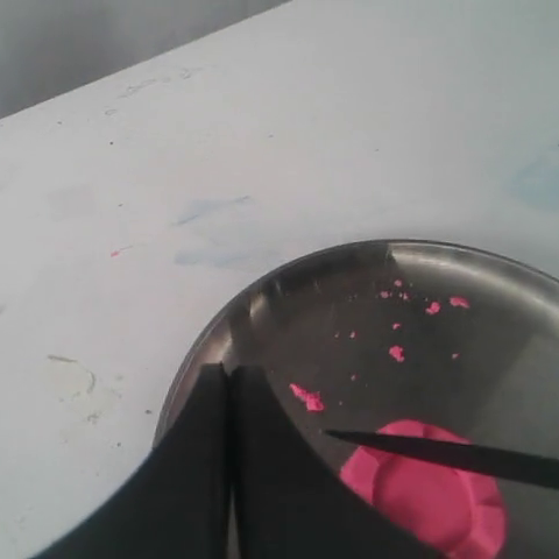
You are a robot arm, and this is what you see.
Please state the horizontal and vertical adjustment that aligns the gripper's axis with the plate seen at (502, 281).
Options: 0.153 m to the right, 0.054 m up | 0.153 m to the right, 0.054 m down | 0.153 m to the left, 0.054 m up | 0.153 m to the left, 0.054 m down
0.153 m to the right, 0.054 m down
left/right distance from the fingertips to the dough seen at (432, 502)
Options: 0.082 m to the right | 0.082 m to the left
0.082 m to the right
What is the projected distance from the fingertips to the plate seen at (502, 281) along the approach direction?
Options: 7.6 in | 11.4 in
7.6 in
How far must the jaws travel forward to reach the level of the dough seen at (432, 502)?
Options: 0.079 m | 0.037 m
0.079 m
